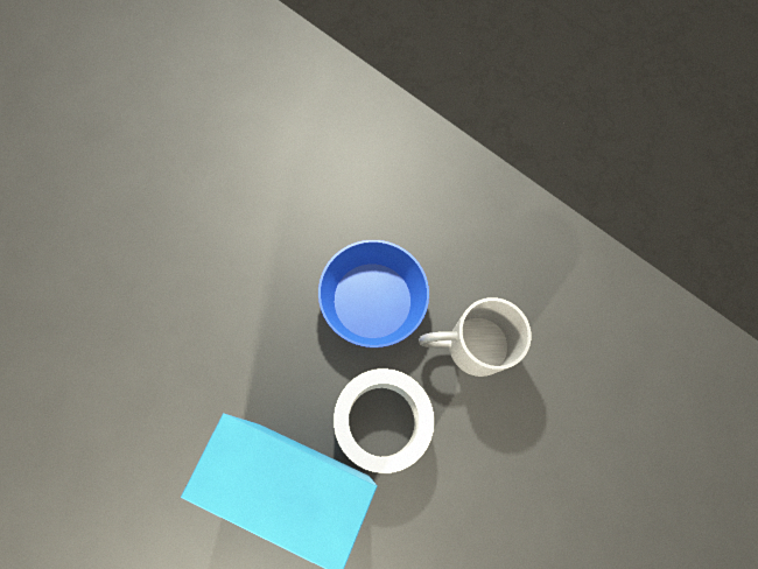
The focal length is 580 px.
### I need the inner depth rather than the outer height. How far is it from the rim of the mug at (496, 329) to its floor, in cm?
7.7 cm

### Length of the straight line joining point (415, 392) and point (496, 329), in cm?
13.8 cm

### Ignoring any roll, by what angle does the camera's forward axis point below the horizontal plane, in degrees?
74°

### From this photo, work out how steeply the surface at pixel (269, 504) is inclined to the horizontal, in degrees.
0°

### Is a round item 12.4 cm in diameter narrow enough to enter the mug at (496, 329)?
no

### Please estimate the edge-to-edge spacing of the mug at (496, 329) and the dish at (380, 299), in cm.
1.0 cm

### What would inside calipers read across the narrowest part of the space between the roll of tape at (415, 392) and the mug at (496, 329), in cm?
3.9 cm

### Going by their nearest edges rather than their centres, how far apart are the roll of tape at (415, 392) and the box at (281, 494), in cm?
0.5 cm

